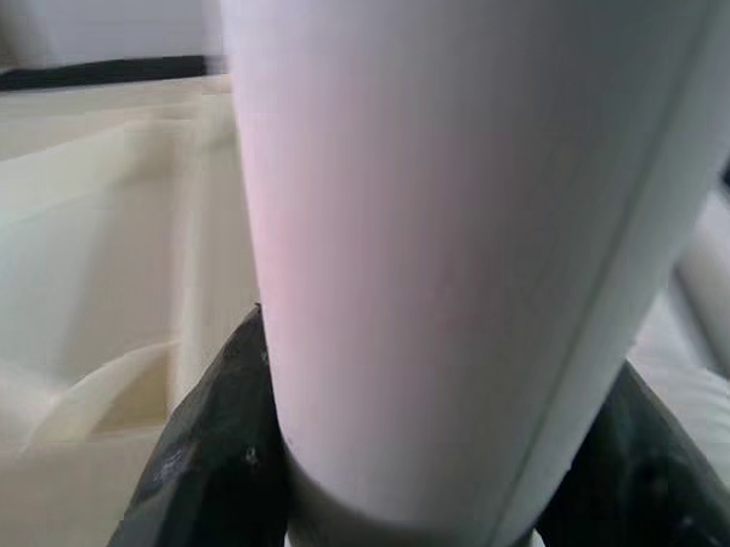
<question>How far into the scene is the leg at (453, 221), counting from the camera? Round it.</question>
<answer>About 2in</answer>
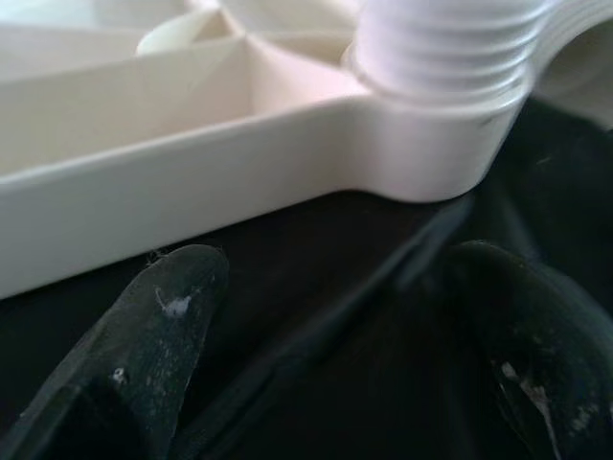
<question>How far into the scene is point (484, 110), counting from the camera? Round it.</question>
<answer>About 4in</answer>
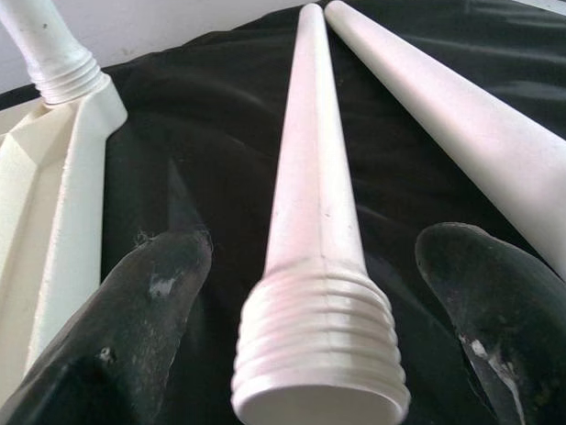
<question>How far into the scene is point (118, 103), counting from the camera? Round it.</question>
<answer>About 13in</answer>
